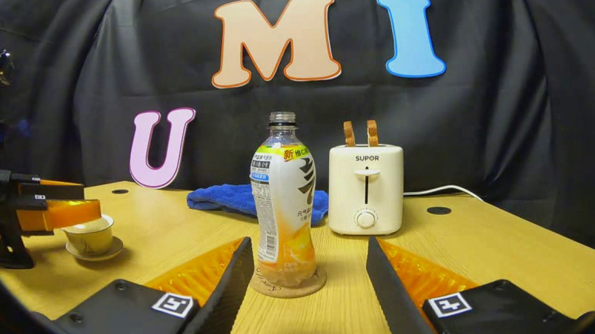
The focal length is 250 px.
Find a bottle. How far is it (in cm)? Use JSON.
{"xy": [282, 200], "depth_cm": 21.2}
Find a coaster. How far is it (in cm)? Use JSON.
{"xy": [287, 282], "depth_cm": 22.4}
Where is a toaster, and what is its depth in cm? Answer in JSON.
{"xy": [365, 187], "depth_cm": 38.1}
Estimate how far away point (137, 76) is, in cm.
78.4
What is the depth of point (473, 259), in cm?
25.4
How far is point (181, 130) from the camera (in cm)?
72.8
